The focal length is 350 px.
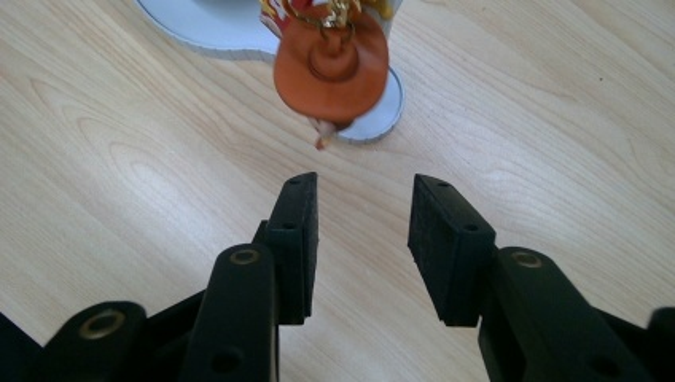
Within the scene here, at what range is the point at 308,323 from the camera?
235mm

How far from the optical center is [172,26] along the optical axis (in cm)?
23.5

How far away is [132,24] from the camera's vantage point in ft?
0.82

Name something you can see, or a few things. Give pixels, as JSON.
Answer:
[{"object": "round orange leather charm", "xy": [331, 67]}]

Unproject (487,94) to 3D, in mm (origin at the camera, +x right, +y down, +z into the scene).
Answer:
(105, -67, 241)

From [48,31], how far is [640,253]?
0.45m

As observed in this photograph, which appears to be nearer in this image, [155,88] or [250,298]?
[250,298]

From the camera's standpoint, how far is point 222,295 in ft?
0.20

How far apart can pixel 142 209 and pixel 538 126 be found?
282 millimetres

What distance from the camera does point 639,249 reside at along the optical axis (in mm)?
233

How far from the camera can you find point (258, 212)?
239 millimetres

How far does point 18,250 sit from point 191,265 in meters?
0.12

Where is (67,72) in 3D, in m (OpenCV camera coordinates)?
(-0.195, -0.086, 0.248)

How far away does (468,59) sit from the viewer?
24.2cm

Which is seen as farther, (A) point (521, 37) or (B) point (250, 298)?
(A) point (521, 37)

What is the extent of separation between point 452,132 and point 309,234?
0.607 ft

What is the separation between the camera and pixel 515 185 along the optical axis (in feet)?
0.78
